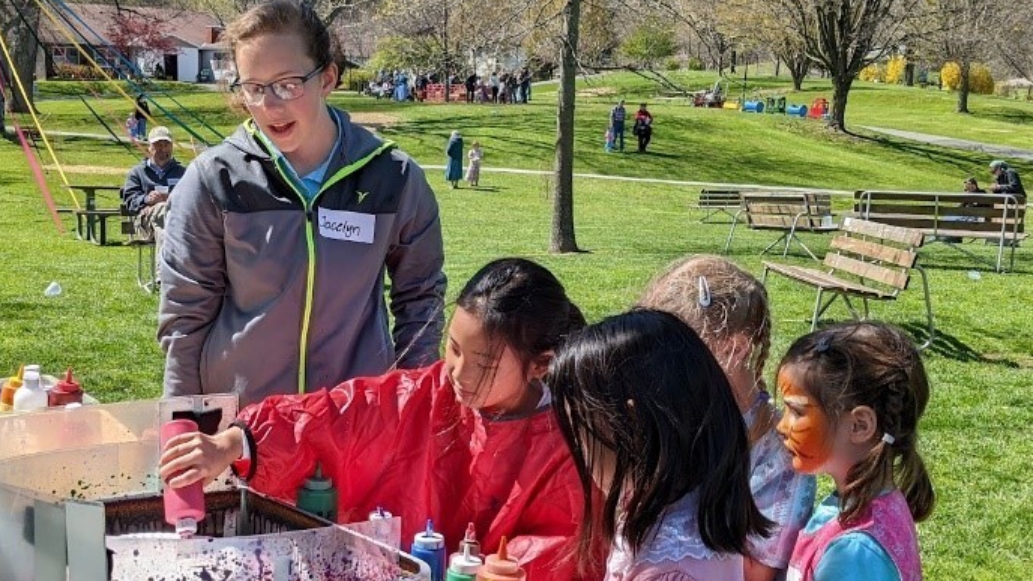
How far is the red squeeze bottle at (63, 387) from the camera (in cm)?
325.2
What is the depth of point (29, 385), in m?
3.225
